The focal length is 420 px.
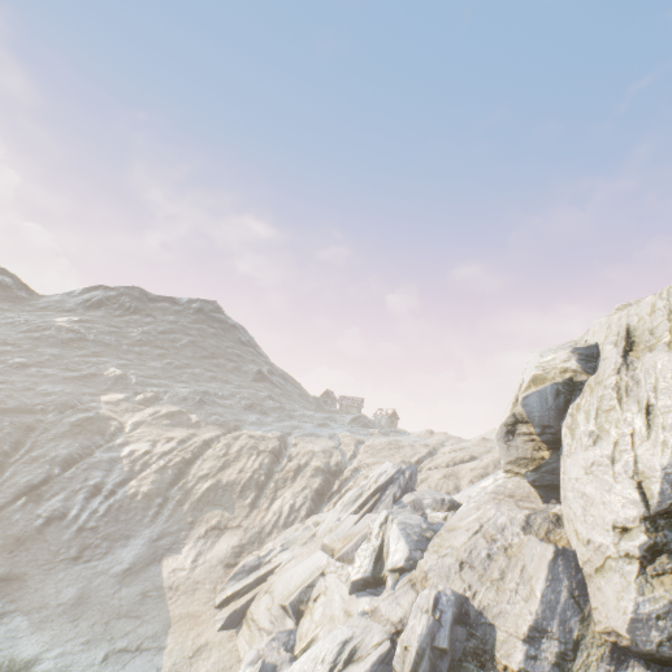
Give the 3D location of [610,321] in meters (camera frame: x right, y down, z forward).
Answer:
(14.88, -0.78, 22.07)

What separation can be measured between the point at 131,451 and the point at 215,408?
21.6 m

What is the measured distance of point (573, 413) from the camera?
21.4 metres

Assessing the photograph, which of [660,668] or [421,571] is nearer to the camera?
[660,668]

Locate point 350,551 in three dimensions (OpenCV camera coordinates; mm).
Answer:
(1013, 14430, 28733)

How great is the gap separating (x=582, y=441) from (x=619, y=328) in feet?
20.8

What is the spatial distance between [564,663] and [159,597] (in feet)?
88.3

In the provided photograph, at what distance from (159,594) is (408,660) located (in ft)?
69.6

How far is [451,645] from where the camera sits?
18.3 metres

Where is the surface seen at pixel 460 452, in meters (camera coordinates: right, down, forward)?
(16.23, 15.08, 54.25)

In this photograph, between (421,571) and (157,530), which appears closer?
(421,571)

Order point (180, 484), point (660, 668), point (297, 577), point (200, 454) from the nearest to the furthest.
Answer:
point (660, 668)
point (297, 577)
point (180, 484)
point (200, 454)

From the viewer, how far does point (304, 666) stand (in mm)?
20573

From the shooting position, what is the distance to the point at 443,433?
74.4 m

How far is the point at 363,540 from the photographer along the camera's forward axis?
1149 inches

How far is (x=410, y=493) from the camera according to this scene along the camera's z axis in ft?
104

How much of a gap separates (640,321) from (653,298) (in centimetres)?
123

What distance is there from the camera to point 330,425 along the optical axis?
7949 centimetres

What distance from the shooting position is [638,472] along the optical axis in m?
15.3

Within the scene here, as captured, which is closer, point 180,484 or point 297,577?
point 297,577

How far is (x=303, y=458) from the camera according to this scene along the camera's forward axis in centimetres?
5256

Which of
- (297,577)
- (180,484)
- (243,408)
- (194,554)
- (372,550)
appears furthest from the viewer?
(243,408)

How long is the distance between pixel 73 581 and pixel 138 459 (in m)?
17.3
